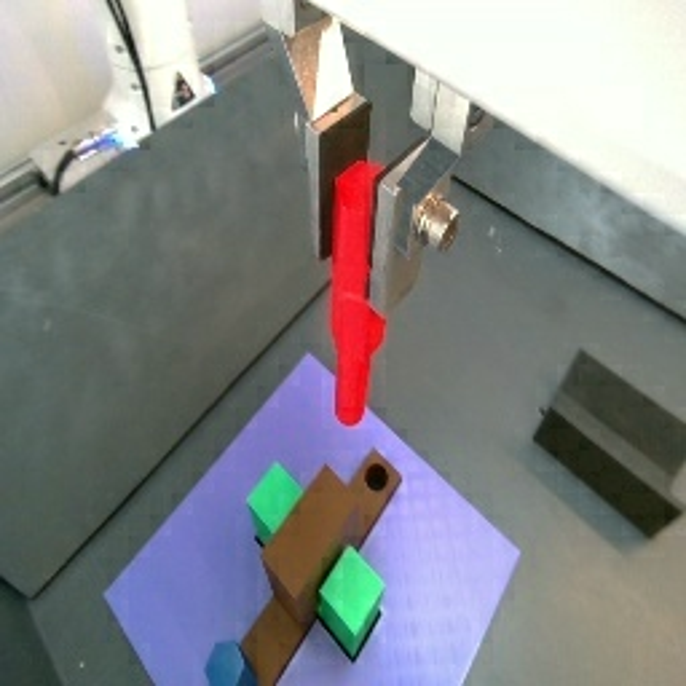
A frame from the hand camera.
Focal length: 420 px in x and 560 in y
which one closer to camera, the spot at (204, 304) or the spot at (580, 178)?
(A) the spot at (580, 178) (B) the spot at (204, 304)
B

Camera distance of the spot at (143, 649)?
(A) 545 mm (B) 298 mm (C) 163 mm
B

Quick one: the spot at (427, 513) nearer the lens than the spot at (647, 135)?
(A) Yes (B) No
B

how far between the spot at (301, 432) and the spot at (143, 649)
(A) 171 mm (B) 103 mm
A

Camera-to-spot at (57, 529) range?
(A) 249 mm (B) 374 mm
B

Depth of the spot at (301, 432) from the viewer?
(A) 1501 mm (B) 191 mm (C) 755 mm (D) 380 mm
D

